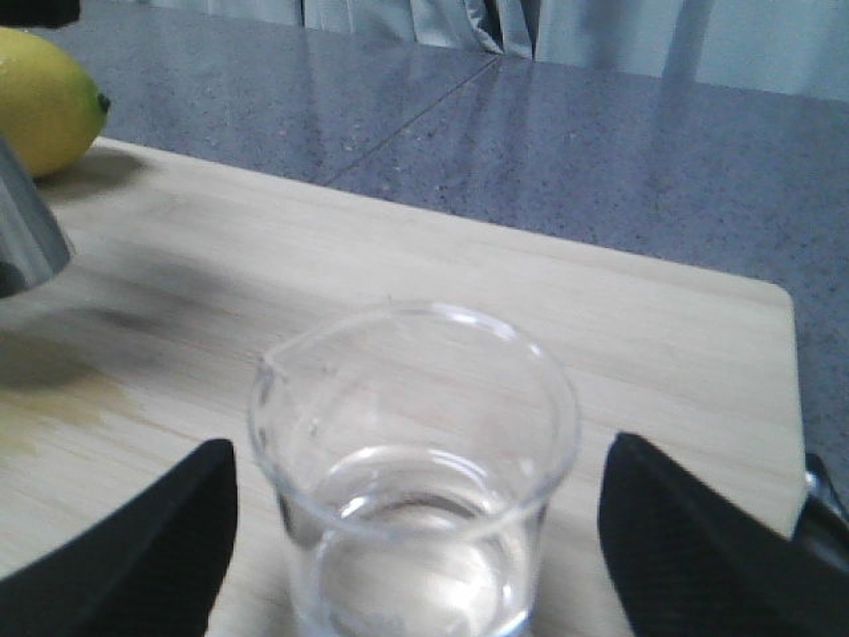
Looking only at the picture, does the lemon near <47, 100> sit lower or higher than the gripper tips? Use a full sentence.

In the picture, the lemon near <47, 100> appears higher than the gripper tips.

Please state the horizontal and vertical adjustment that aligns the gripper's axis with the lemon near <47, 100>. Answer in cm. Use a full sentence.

It's 15.0 centimetres left and 5.6 centimetres up in the gripper's frame.

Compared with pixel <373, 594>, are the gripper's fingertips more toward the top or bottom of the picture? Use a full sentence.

The gripper's fingertips are closer to the top edge than pixel <373, 594>.

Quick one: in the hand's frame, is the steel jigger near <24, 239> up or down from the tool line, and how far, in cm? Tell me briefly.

It's 2.7 centimetres up.

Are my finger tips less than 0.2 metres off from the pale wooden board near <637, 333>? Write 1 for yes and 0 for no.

1

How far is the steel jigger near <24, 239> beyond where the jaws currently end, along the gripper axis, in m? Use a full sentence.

The forward offset of the steel jigger near <24, 239> from the gripper's fingertips along the approach axis is 0.066 metres.

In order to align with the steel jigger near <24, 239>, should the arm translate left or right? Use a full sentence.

To line up with the steel jigger near <24, 239>, the gripper must shift left.

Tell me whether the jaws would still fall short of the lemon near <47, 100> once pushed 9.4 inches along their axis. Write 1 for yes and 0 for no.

0

